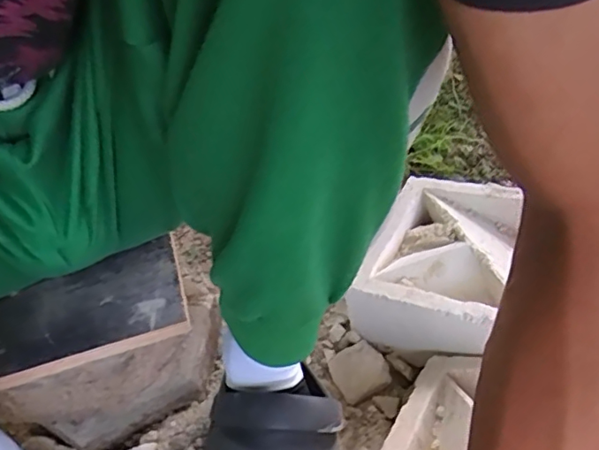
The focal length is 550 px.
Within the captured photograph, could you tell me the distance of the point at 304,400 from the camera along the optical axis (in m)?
0.420

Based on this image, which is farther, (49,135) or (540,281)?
(49,135)

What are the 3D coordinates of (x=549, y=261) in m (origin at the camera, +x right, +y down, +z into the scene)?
(0.101, 0.015, 0.222)

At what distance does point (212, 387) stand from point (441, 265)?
26.6 centimetres

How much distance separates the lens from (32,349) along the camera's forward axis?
455mm

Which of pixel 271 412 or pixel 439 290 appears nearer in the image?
pixel 271 412

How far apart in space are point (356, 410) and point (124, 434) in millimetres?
223

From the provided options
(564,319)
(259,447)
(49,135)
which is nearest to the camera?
(564,319)

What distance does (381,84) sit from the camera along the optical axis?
21.8 cm

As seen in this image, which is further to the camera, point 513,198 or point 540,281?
point 513,198

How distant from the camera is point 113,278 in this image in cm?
51.4

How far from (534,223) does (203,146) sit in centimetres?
14.6

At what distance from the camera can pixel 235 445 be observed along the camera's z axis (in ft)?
1.358

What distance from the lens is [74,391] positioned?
45.9cm

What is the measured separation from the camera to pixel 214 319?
1.910 ft

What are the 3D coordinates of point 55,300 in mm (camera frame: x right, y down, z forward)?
(-223, 69, 499)

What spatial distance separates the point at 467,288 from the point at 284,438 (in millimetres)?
237

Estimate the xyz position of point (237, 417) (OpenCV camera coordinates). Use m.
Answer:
(-0.048, 0.150, 0.423)

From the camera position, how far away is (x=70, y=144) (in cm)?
35.7

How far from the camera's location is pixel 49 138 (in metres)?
0.358

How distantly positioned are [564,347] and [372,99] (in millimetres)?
124

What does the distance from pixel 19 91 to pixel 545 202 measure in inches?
12.48

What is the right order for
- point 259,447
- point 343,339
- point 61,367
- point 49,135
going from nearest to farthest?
1. point 49,135
2. point 259,447
3. point 61,367
4. point 343,339
